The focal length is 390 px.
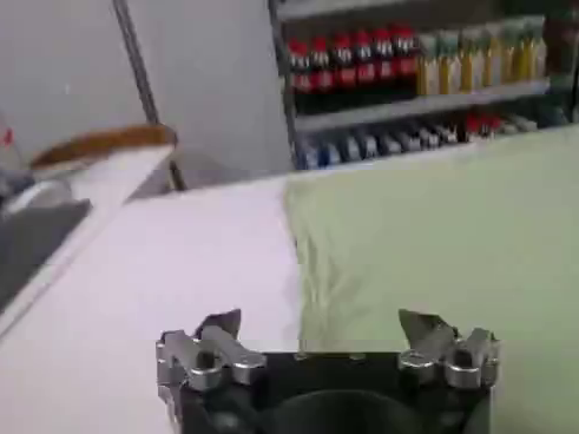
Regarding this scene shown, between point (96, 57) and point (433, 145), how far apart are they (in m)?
1.525

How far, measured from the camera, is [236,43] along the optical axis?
1.757 meters

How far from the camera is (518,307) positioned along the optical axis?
300mm

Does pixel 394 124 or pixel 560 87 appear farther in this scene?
pixel 394 124

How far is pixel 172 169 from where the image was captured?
145.0 cm

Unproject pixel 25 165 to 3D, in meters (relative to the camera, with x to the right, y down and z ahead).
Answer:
(-0.566, -0.110, 0.843)

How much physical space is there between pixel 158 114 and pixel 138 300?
167.2 cm

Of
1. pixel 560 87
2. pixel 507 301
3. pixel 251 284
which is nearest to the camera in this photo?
pixel 507 301

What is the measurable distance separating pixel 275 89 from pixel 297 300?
1619 mm

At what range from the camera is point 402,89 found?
1.355m

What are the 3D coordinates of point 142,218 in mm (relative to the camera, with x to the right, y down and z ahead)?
(-224, 3, 598)

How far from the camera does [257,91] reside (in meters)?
1.840

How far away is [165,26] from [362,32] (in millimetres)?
896

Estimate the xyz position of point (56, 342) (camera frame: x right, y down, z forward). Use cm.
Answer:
(-21.5, 11.6, 36.0)

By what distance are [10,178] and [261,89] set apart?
122.6 cm

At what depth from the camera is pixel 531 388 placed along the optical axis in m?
0.237

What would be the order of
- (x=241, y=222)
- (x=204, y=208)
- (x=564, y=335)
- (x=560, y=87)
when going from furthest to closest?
1. (x=560, y=87)
2. (x=204, y=208)
3. (x=241, y=222)
4. (x=564, y=335)

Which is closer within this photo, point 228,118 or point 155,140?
point 155,140

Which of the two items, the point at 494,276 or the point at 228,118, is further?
the point at 228,118

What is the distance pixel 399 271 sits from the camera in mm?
371

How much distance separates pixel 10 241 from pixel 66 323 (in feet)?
0.916

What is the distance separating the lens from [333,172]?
63.8 centimetres

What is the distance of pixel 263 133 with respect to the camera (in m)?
1.929
